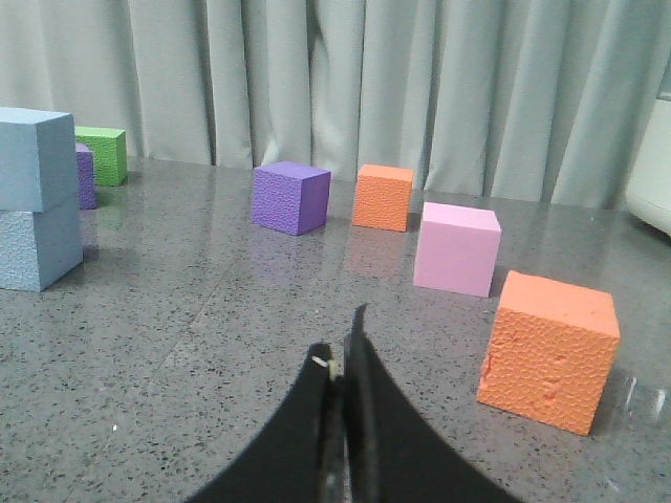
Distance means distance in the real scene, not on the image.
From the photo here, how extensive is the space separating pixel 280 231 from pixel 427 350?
24.3 cm

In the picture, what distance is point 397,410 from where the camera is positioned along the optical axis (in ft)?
0.273

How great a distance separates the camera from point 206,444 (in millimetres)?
244

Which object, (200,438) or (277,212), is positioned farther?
(277,212)

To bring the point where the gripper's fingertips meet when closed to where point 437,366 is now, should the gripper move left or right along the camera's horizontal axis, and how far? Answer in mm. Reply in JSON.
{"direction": "right", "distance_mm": 64}

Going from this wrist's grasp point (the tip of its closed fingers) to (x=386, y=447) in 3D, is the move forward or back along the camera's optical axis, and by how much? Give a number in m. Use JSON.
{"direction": "back", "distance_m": 0.044}

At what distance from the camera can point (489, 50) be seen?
708 millimetres

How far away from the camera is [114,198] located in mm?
588

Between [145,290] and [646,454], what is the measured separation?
0.331 m

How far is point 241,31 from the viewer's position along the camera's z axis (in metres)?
0.736

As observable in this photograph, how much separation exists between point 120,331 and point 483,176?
60.2cm

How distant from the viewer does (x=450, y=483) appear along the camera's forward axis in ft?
0.210

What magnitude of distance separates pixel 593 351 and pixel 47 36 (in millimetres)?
807

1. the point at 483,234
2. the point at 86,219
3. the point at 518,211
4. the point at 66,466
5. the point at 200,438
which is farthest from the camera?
the point at 518,211

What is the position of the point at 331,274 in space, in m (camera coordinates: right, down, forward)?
(0.000, 0.030, 0.446)

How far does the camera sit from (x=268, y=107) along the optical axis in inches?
30.54

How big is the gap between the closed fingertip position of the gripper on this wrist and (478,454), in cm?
17.2

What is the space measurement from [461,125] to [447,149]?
0.128 ft

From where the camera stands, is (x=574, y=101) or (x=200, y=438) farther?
(x=574, y=101)

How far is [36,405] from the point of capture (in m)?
0.259

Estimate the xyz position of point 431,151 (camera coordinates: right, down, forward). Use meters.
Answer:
(0.148, -0.131, 0.771)

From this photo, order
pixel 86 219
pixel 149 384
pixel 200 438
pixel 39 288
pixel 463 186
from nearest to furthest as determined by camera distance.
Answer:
1. pixel 200 438
2. pixel 149 384
3. pixel 39 288
4. pixel 86 219
5. pixel 463 186

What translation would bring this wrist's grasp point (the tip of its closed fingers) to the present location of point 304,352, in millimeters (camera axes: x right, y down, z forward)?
(-21, 40, 210)

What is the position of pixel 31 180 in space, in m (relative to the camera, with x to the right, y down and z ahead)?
(-0.197, -0.038, 0.342)

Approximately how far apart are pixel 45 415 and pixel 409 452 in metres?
0.242

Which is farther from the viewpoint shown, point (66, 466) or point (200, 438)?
point (200, 438)

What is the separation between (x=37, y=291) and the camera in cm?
36.8
